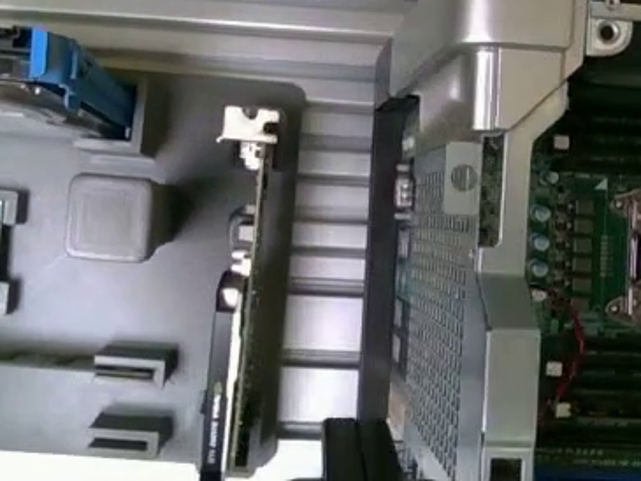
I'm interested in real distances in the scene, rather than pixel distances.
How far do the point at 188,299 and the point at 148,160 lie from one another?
0.077 metres

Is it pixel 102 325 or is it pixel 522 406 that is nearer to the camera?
pixel 522 406

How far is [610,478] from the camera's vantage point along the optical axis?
1.238 feet

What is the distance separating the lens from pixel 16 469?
0.377 metres

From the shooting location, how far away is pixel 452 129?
0.826 ft

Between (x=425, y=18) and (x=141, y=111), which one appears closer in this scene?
(x=425, y=18)

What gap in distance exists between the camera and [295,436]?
1.274 feet

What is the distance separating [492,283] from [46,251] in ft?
0.798

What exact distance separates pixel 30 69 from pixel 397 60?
160 millimetres

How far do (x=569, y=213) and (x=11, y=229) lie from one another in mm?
296

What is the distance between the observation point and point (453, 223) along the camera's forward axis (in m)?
0.260

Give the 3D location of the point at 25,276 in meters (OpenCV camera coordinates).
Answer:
(-0.156, 0.019, 0.363)

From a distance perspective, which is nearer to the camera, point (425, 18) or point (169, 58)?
point (425, 18)

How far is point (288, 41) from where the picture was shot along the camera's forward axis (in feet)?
1.231

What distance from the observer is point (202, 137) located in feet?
1.214

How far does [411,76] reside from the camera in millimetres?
280

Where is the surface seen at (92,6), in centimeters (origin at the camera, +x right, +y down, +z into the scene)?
(-12.6, -12.9, 36.7)
